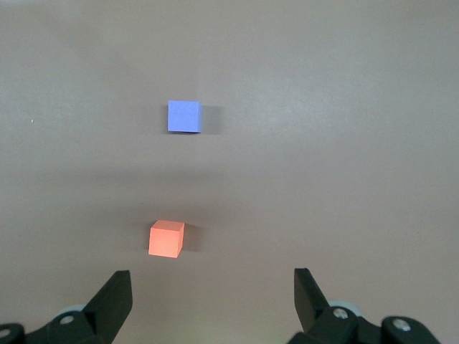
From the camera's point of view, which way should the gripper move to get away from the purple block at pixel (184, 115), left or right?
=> right
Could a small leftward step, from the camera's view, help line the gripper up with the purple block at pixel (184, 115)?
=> yes
